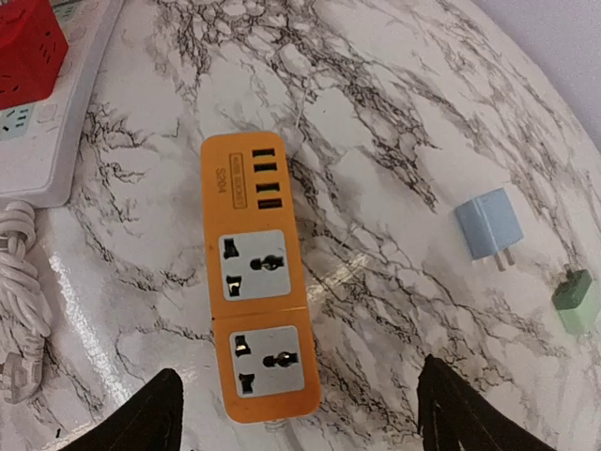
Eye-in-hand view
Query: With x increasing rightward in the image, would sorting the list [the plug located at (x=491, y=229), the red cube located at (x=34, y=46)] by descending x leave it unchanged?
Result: Yes.
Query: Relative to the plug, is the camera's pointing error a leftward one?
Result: Yes.
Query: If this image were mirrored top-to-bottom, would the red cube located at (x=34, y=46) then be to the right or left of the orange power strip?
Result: Left.
